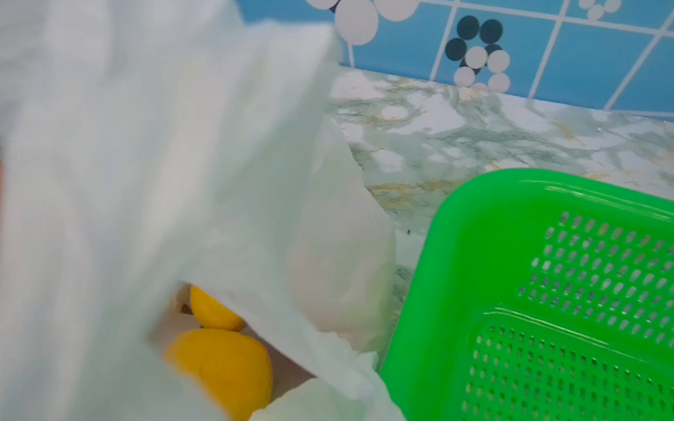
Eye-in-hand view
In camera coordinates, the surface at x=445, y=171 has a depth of 398 mm.
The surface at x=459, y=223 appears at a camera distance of 233 mm.
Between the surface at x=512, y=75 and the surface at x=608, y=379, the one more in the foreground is the surface at x=608, y=379.
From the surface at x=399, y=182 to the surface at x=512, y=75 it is 225 mm.
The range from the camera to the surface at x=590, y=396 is 256 mm.
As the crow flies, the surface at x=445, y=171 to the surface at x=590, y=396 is 210 mm.
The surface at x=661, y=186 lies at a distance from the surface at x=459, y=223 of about 273 mm.
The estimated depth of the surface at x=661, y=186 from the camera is 384 mm.
